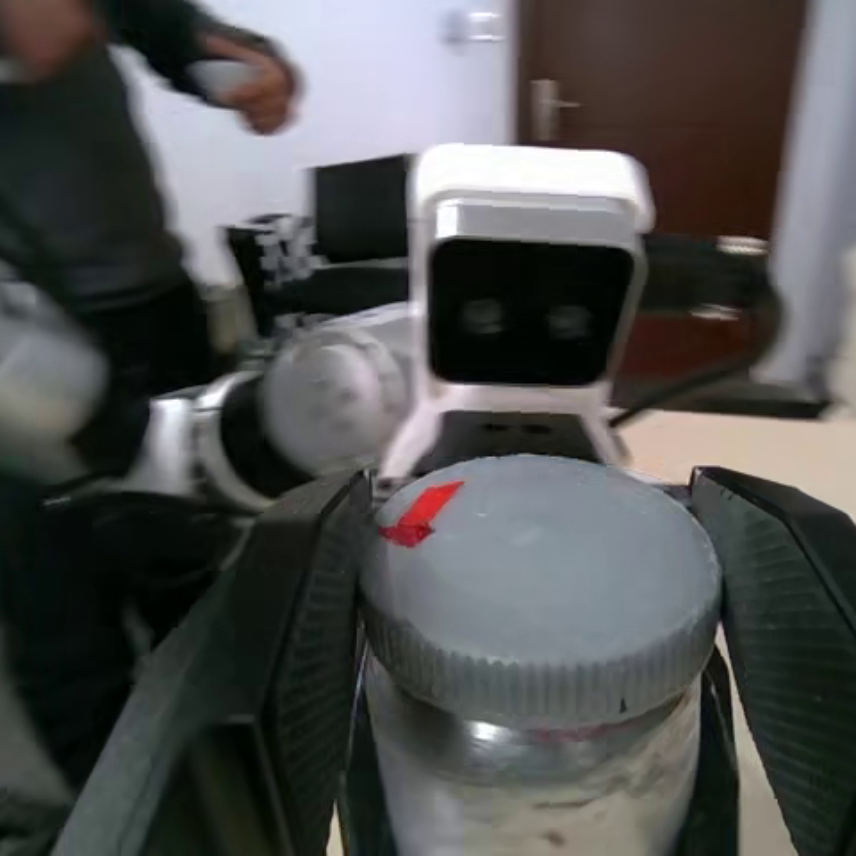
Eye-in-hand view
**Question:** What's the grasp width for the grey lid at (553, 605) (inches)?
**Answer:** ~1.6 in

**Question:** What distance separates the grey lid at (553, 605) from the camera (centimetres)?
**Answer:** ~8.0 cm

